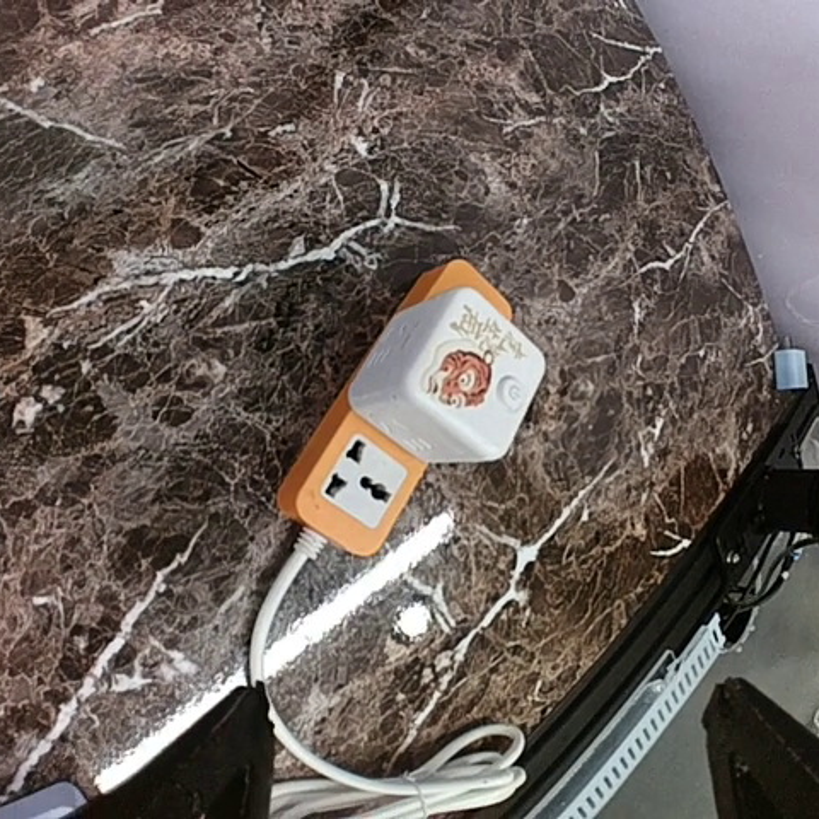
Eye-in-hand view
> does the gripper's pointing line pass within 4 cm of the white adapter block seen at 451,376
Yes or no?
yes
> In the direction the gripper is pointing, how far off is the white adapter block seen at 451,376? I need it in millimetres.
148 mm
